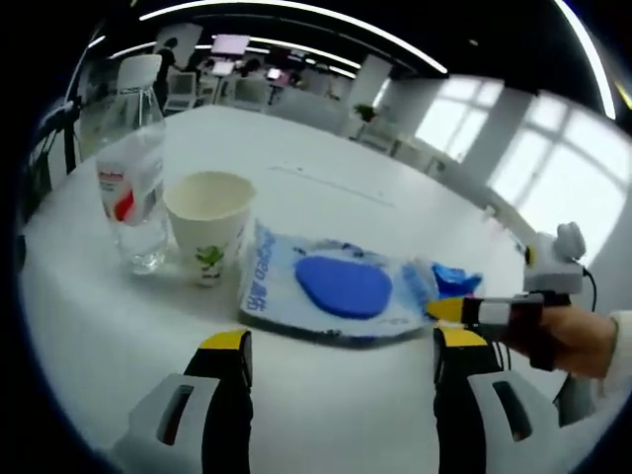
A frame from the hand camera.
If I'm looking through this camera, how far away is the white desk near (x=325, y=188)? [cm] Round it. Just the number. 40
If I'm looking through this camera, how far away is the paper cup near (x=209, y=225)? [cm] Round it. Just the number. 11
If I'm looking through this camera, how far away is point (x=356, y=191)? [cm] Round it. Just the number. 45
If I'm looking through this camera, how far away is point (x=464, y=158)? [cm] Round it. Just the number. 253
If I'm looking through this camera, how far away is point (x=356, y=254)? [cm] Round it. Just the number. 26
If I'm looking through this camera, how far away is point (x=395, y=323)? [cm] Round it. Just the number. 20
